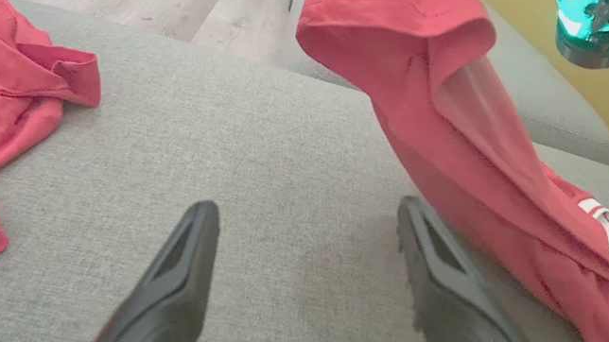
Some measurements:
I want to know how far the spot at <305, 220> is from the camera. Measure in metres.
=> 0.285 metres
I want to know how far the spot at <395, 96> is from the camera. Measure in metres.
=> 0.218 metres
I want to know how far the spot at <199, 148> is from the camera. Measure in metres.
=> 0.311 metres
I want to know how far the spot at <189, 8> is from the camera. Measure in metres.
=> 1.583 metres
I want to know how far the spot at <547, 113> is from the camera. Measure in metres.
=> 0.748 metres
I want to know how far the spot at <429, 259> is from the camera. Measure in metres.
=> 0.082 metres
